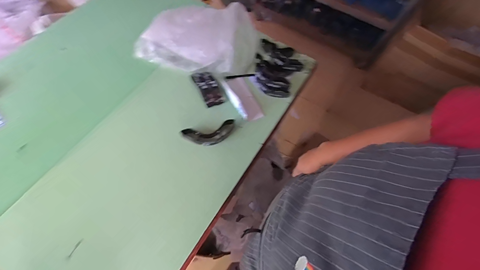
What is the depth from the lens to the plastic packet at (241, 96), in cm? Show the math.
Opposite edges: (230, 79), (254, 120)
True size parallel to the image plane: about 18.6 cm
Size in the image = sqrt((254 - 230)^2 + (120 - 79)^2) = 48 px
Focal length: about 230 px
Distance from the camera = focal length * true size / size in the image = 230 * 18.6 / 48 = 89.1 cm
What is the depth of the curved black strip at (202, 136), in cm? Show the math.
Opposite edges: (182, 136), (235, 124)
True size parallel to the image plane: about 19.4 cm
Size in the image = sqrt((235 - 182)^2 + (136 - 124)^2) = 54 px
Distance from the camera = focal length * true size / size in the image = 230 * 19.4 / 54 = 82.6 cm
